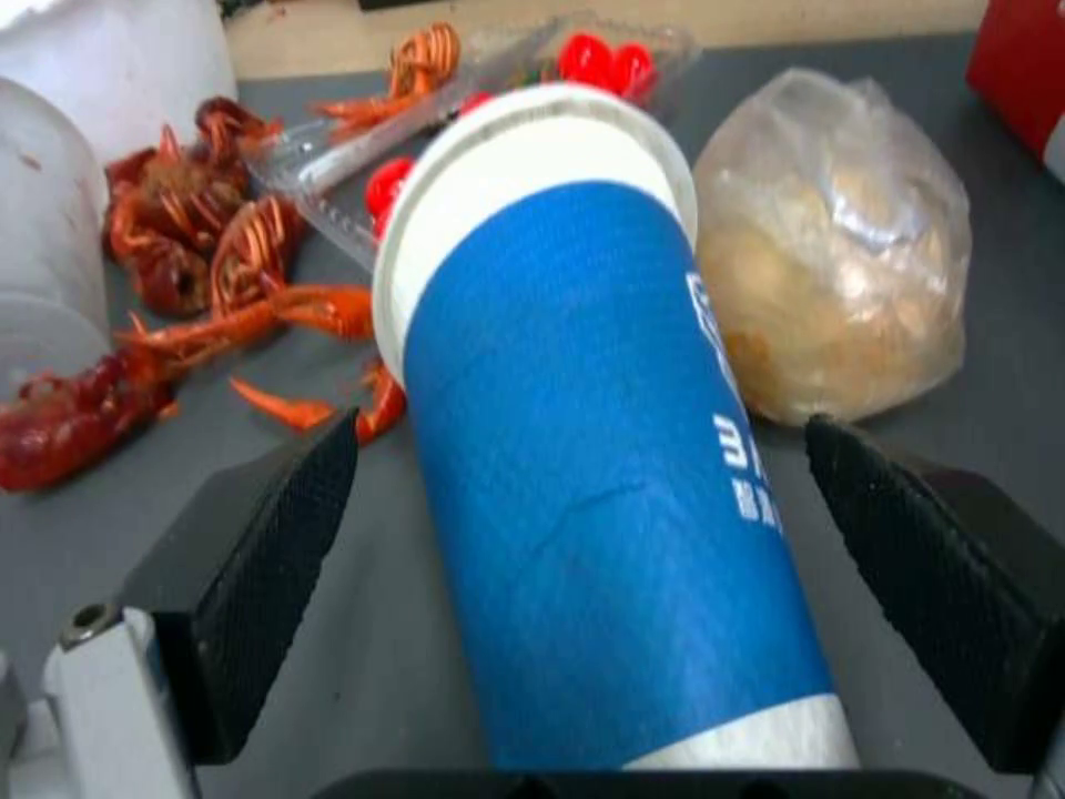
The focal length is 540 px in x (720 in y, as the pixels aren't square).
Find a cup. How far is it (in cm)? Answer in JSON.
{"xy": [634, 619], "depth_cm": 8.0}
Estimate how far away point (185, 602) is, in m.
0.068
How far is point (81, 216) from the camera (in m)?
0.246
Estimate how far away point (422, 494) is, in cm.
17.9
